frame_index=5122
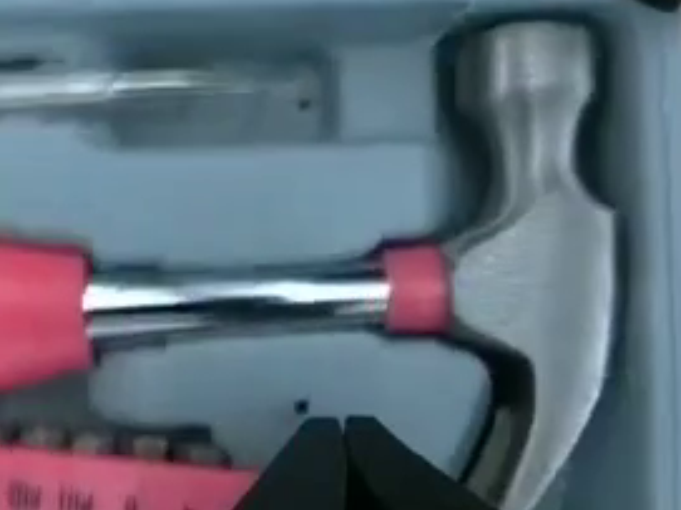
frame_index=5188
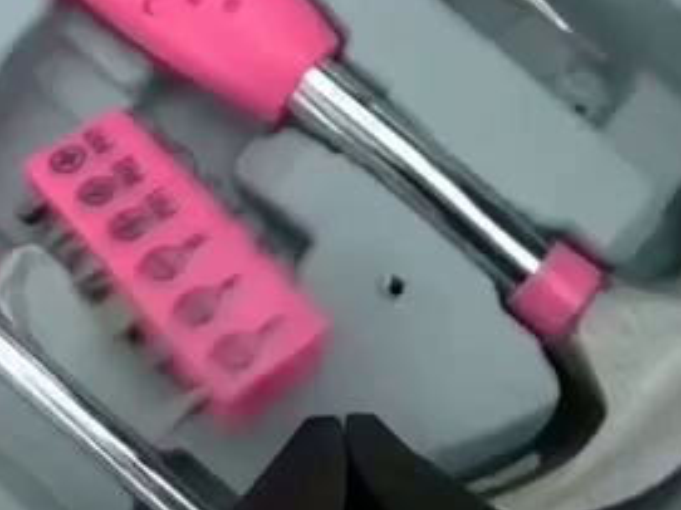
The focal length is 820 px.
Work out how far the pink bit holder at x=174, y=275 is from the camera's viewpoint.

0.106 m.

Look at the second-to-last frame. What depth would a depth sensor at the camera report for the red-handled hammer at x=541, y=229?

0.116 m.

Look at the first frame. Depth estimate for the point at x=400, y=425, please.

0.114 m.

